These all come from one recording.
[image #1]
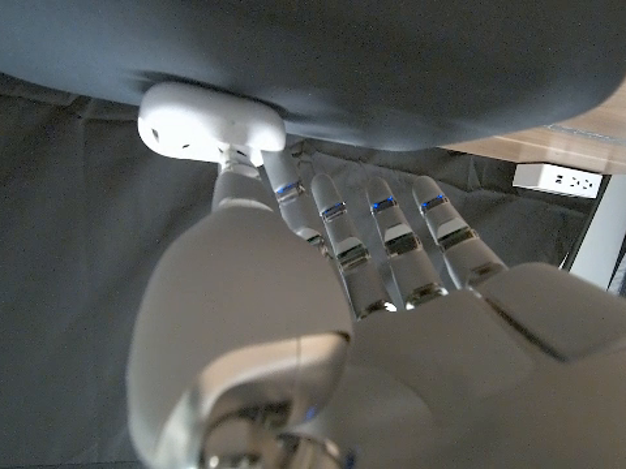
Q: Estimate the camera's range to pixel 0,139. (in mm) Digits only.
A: 544
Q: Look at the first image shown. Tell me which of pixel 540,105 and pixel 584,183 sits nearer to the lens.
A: pixel 540,105
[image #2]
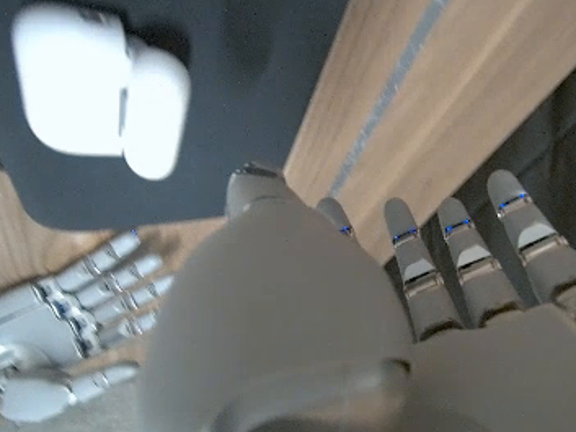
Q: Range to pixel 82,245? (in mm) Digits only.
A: 389
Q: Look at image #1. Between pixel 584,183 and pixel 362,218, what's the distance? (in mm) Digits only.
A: 453
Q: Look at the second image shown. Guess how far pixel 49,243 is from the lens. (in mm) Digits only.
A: 376
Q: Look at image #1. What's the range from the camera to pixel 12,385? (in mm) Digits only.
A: 608
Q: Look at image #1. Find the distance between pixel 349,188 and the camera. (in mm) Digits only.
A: 612
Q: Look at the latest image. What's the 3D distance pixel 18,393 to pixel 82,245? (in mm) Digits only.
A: 151
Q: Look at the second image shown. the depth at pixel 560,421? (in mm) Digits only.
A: 45
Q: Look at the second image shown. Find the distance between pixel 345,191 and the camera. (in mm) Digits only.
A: 446
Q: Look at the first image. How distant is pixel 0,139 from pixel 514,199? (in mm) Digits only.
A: 1062
